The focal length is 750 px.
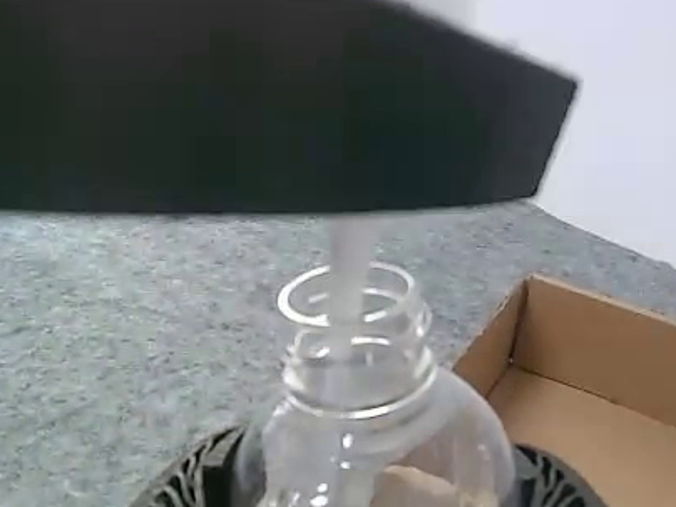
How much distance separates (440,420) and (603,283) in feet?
1.28

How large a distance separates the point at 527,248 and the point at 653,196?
0.09m

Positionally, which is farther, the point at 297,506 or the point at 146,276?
the point at 146,276

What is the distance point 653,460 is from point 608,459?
0.02 metres

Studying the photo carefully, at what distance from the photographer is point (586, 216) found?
524 mm

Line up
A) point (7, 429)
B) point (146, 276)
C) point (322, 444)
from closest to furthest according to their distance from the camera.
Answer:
point (322, 444) → point (7, 429) → point (146, 276)

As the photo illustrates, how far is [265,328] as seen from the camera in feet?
1.30

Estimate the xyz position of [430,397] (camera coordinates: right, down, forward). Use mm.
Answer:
(13, 20, 102)

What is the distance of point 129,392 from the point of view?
1.154 feet

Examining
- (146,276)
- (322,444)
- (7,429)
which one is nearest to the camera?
(322,444)

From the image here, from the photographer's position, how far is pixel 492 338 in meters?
0.34

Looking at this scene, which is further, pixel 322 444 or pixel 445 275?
pixel 445 275

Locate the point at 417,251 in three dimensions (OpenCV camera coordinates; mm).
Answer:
(51, -1, 481)

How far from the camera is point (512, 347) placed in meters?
0.37

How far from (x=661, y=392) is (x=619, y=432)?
27mm

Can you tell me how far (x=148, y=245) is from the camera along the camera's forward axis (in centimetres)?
46.9

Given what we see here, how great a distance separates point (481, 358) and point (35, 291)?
0.24 m

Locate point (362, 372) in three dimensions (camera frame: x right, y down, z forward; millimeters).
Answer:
(3, 16, 101)

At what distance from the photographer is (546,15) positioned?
503 millimetres

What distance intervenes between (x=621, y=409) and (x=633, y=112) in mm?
218

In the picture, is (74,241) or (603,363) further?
(74,241)

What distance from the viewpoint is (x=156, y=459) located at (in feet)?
1.02

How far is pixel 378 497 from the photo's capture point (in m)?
0.10
